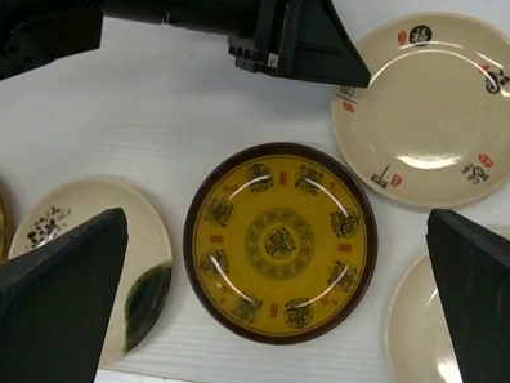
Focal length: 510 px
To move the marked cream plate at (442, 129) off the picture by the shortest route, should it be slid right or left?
Right
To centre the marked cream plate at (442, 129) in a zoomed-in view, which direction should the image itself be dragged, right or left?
Left
